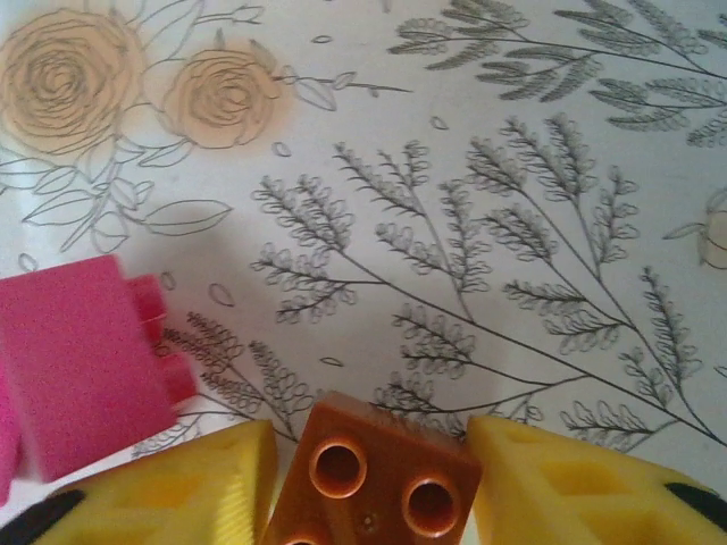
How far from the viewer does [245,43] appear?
4.30 inches

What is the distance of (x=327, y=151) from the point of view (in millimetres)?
105

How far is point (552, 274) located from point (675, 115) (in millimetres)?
48

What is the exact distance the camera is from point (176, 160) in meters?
0.106

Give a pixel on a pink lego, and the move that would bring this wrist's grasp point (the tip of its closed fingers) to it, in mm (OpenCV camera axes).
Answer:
[81,363], offset (-46, -21, -24)

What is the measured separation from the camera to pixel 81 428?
2.69 inches

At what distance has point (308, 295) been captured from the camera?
100 millimetres

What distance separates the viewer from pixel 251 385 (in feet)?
0.321

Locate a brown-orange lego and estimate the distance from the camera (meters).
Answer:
[375,477], 0.077 meters

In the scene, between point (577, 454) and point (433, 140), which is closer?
point (577, 454)

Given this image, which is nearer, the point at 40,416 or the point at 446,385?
the point at 40,416

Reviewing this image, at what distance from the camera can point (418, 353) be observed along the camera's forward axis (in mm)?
97

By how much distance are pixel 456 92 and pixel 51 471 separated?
0.108 metres

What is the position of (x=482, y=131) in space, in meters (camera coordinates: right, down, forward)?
(0.027, -0.033, 0.104)

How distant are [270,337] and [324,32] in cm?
7.5

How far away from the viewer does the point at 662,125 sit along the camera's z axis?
0.335 ft

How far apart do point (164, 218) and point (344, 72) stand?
0.056 meters

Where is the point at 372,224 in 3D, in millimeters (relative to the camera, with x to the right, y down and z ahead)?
(1, -11, 102)
